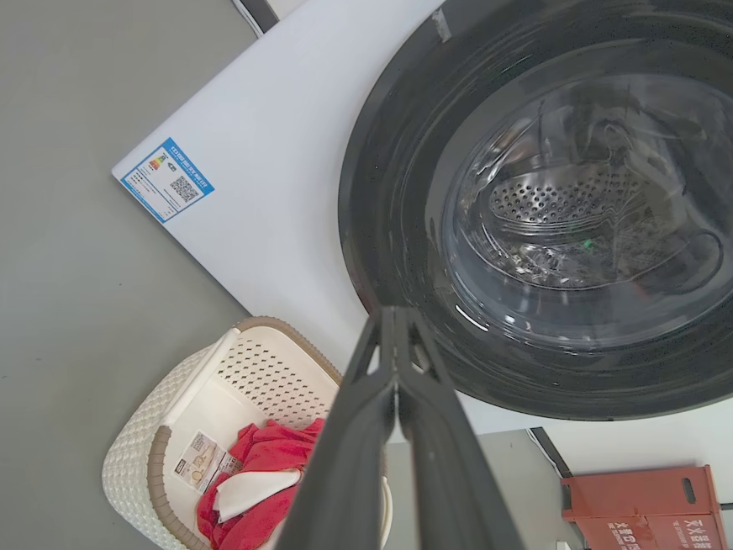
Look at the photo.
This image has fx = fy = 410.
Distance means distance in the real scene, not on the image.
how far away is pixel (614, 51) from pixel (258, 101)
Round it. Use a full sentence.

As the crow flies, pixel (258, 101) to pixel (614, 51) is 34 cm.

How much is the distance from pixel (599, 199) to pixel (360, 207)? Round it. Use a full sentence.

The Euclidean distance from pixel (599, 199) to pixel (360, 207) measures 26 cm.

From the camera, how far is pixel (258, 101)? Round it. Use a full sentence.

From where the picture was taken, pixel (258, 101) is about 46 cm away.

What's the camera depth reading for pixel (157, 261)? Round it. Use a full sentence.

Looking through the camera, pixel (157, 261) is about 59 cm away.

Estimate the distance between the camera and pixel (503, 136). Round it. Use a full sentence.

The camera sees pixel (503, 136) at a depth of 40 cm.

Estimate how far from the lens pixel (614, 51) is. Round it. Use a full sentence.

In camera coordinates, pixel (614, 51) has a depth of 31 cm.

